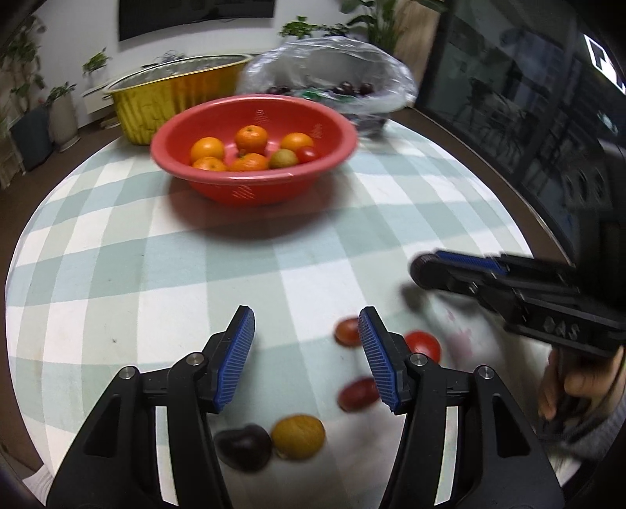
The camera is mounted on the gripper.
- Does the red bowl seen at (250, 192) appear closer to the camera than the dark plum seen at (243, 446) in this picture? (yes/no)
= no
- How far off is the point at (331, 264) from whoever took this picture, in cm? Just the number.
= 18.3
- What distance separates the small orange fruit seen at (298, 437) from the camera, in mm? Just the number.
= 90
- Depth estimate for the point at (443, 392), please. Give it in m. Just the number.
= 0.054
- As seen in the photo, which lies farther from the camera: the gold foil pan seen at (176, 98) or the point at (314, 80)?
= point at (314, 80)
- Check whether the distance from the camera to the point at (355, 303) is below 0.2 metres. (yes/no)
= yes
